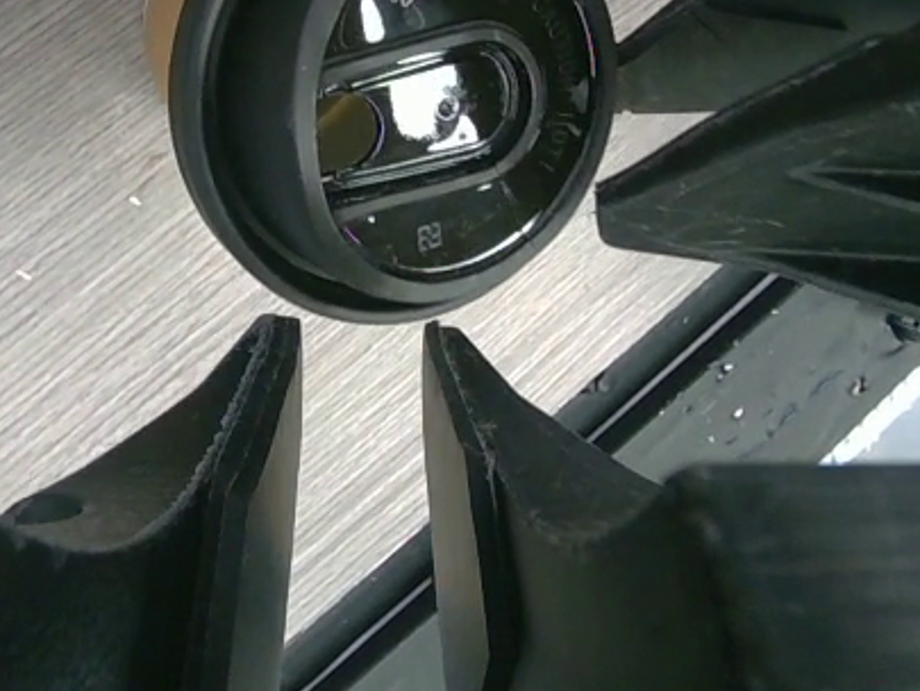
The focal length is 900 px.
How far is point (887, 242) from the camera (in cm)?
14.4
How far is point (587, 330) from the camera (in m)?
0.339
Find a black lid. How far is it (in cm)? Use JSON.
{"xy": [394, 67], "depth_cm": 14.4}
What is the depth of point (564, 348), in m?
0.337
